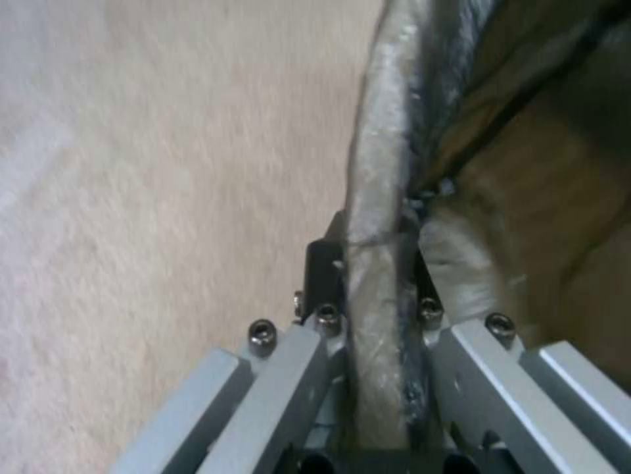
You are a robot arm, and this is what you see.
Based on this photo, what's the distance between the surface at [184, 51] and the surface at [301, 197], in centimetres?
About 19.4 centimetres, straight-line.

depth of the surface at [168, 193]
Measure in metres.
About 0.324 metres from the camera.

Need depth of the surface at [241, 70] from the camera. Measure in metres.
0.368 metres or so.

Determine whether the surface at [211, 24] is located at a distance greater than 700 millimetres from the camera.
No

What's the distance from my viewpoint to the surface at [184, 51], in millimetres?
The camera is 370 millimetres from the surface at [184, 51].

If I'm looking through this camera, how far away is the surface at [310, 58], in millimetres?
I'd say 379 millimetres.

